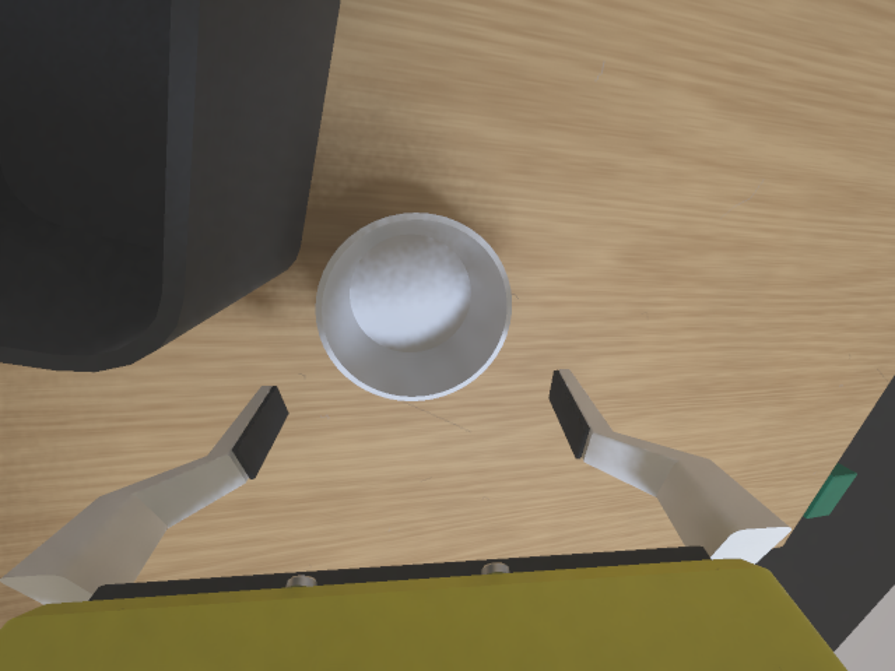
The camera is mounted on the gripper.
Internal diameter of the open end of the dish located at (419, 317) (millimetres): 76 mm
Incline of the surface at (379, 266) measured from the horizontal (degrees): 0 deg
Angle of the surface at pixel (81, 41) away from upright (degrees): 90 deg
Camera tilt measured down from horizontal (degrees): 66 deg
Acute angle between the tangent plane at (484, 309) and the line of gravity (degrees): 15 deg
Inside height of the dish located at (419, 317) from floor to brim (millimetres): 33 mm
